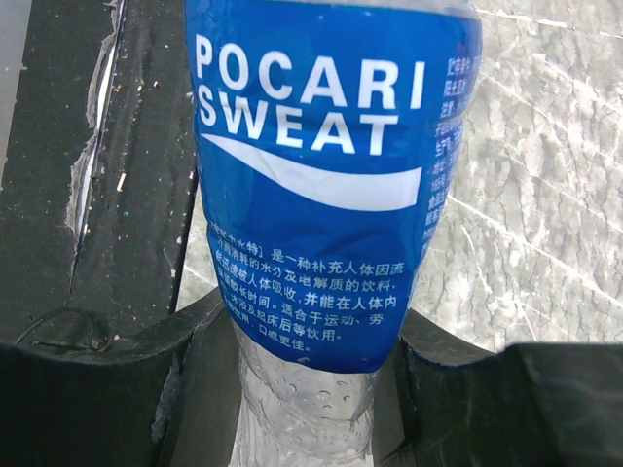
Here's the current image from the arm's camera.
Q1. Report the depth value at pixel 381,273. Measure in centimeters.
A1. 6.4 centimeters

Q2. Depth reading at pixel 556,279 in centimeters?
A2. 24.2 centimeters

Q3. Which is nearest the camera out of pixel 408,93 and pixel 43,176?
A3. Pixel 408,93

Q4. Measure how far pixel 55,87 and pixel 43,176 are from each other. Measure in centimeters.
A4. 5.6 centimeters

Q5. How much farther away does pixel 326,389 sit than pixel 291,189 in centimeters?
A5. 2.1 centimeters

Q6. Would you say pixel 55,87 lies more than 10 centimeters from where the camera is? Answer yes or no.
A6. Yes

